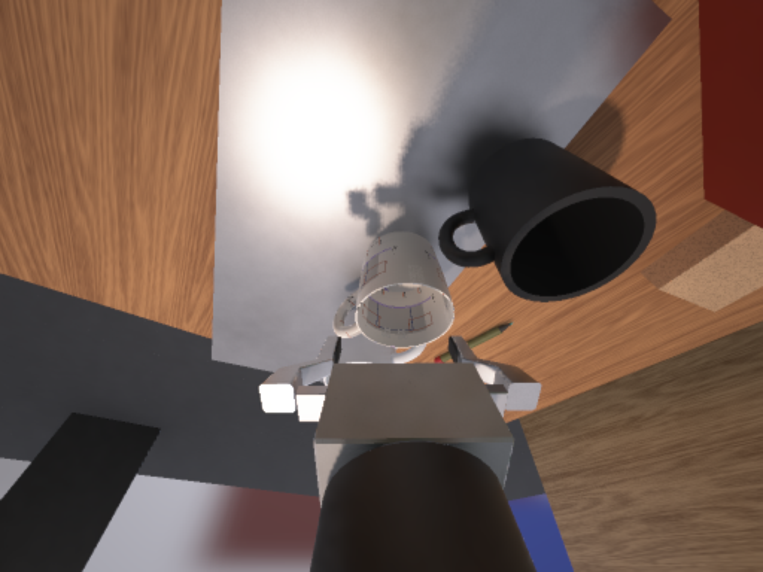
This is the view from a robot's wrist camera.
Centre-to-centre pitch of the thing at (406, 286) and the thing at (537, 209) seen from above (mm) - 108 millimetres
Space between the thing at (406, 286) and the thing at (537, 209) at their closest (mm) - 16 millimetres
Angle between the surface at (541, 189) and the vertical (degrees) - 1 deg
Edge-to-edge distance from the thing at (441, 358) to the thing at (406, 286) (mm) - 112 millimetres
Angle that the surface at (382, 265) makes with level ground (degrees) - 87 deg
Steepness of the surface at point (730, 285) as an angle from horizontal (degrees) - 0 deg
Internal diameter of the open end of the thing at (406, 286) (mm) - 70 millimetres
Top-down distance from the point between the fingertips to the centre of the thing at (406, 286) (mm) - 14 millimetres
